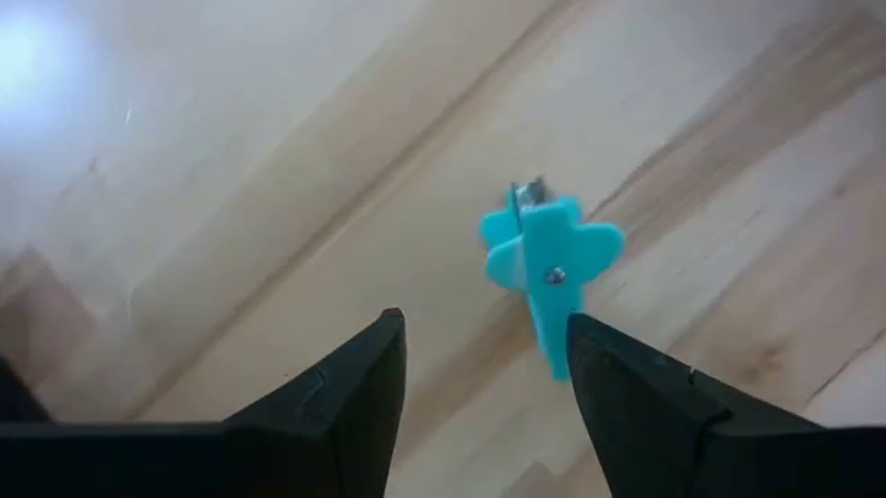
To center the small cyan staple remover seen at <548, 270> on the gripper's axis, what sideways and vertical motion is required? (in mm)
19mm right / 7mm up
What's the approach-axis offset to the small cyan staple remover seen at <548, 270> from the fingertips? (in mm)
23mm
